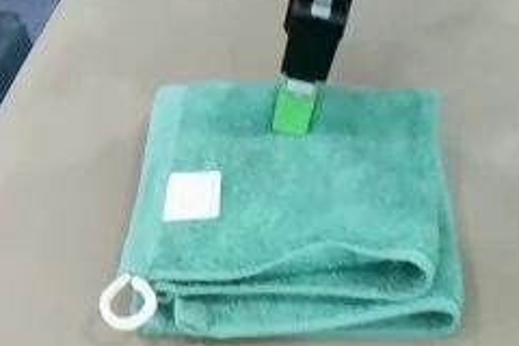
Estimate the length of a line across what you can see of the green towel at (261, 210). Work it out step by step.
True size ≈ 17.5 cm
Endpoints: (135, 210), (450, 210)
Size in pixels = 450 - 135 = 315 px
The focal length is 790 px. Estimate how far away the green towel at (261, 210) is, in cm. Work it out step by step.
Depth = focal length · true size / size in pixels = 790 · 17.5 / 315 = 43.9 cm
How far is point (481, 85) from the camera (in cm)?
54.8
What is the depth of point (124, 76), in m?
0.531
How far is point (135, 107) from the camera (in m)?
0.511
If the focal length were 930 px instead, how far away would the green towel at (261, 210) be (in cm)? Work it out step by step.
Depth = focal length · true size / size in pixels = 930 · 17.5 / 315 = 51.7 cm
